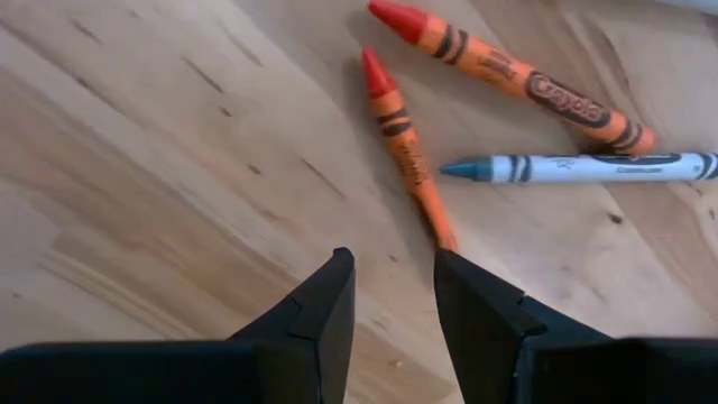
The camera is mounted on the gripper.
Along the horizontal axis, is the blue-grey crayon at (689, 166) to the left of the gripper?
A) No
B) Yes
A
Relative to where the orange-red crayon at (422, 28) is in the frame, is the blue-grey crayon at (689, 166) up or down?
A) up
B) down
B
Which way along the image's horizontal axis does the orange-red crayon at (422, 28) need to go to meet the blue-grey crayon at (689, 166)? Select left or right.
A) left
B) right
B
